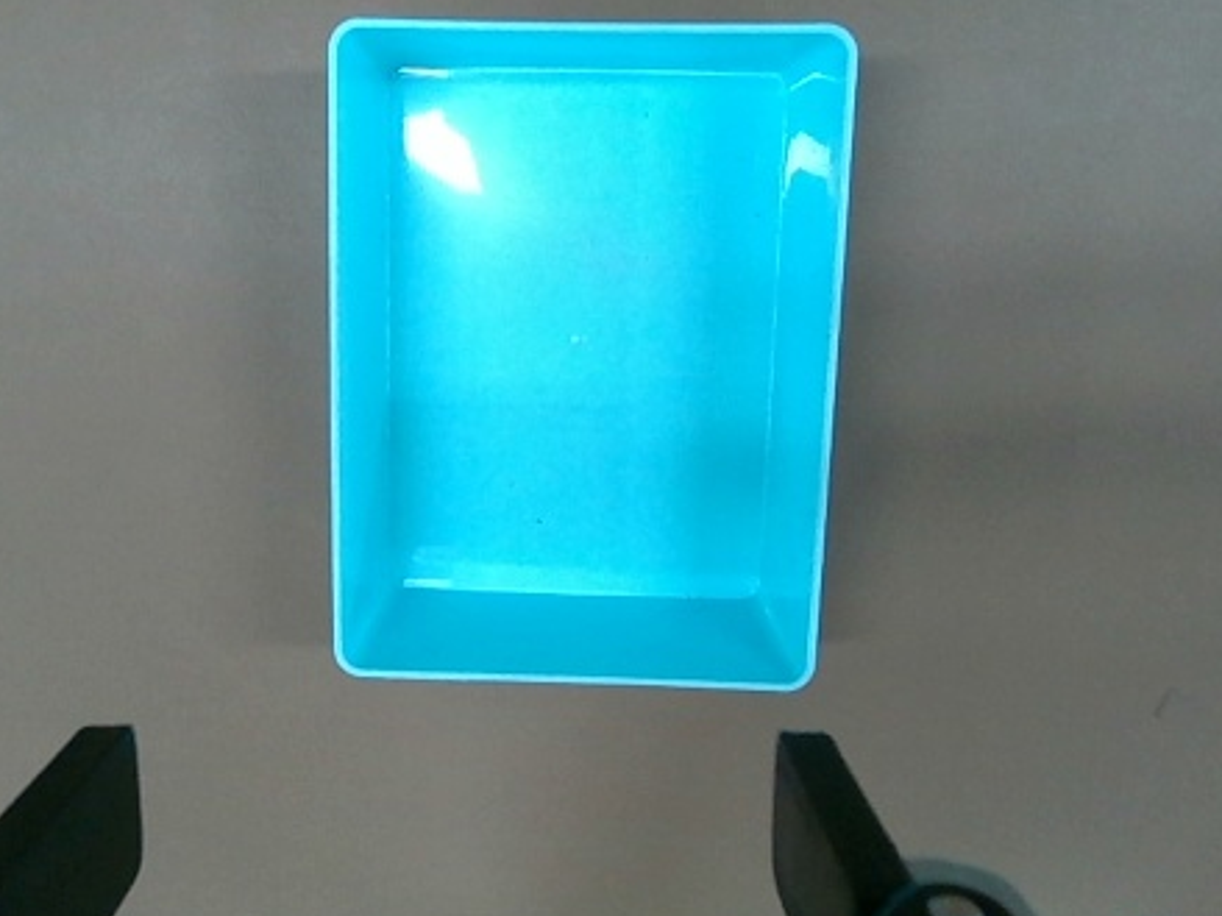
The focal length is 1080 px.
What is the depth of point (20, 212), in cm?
61.3
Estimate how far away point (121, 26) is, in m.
0.592
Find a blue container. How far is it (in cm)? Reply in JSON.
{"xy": [585, 218], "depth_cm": 60.3}
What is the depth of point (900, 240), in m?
0.599
